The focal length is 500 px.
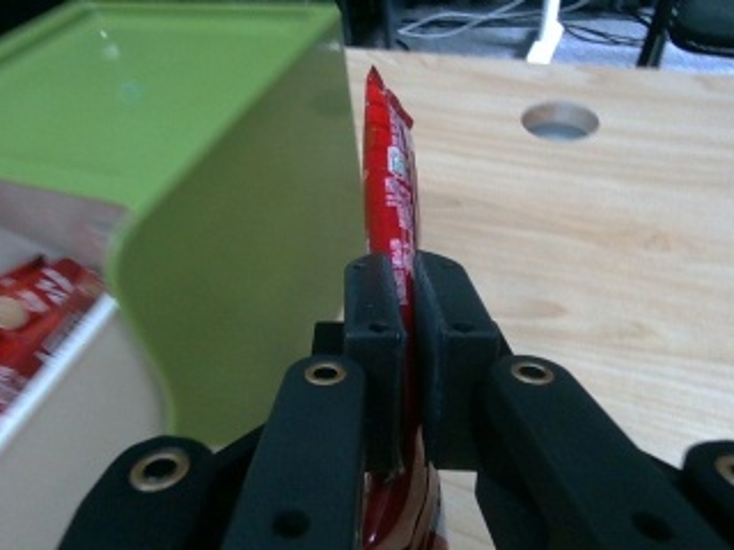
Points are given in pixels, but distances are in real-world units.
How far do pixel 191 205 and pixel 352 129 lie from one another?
0.11m

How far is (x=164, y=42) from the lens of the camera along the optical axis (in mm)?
191

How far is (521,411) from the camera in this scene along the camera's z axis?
6.4 cm

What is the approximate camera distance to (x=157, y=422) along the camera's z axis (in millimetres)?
137

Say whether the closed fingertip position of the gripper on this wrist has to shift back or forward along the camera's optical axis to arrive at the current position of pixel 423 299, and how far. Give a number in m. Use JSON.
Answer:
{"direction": "back", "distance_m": 0.022}

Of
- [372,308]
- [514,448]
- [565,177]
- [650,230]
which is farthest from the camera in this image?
[565,177]

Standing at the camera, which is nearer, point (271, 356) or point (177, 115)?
point (177, 115)

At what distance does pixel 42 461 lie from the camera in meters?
0.10

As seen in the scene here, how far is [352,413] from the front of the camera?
63 millimetres

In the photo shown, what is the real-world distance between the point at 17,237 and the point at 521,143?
0.29 meters

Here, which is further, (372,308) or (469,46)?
(469,46)

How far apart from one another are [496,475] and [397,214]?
6.7cm

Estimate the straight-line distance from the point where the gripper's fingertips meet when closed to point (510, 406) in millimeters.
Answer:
50

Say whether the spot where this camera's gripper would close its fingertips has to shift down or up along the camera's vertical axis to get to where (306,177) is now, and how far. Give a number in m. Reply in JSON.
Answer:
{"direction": "up", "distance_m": 0.043}

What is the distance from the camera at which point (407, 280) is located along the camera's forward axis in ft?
0.34

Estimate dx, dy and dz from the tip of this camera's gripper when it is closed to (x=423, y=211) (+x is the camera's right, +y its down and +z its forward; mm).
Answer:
(28, -44, 185)

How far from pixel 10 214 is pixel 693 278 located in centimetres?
31.0

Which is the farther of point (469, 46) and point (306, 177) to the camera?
point (469, 46)

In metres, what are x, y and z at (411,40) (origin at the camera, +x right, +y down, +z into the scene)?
(0.165, -0.879, 1.862)

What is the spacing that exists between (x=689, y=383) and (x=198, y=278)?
19.8 cm

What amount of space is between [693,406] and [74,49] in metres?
0.29

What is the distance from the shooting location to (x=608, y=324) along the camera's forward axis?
0.23m

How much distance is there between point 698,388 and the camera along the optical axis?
207mm

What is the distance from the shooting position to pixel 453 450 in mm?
81

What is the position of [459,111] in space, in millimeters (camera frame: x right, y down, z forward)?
(68, -121, 370)

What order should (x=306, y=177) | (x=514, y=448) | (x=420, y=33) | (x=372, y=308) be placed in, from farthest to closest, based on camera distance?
(x=420, y=33), (x=306, y=177), (x=372, y=308), (x=514, y=448)

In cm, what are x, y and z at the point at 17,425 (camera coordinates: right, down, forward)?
(-6.8, 2.9, 9.4)
